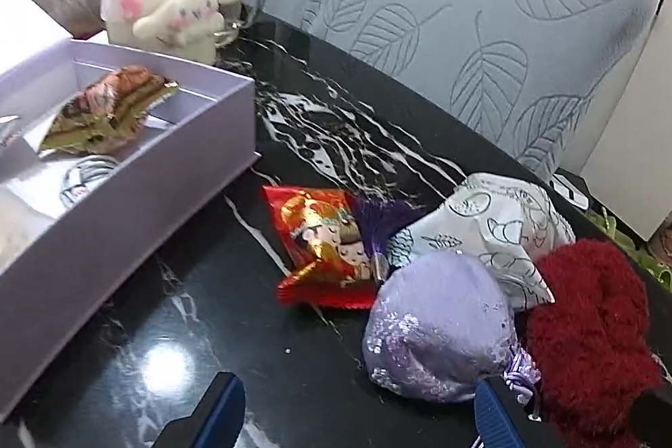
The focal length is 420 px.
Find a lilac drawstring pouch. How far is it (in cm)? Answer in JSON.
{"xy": [435, 331], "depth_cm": 15.3}
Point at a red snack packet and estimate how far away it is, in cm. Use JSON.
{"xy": [320, 246], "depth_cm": 18.0}
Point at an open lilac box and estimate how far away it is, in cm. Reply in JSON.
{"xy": [86, 246], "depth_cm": 15.7}
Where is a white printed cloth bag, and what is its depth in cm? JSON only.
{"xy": [506, 226], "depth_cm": 17.7}
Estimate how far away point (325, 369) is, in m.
0.178
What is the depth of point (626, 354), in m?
0.147
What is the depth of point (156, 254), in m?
0.203
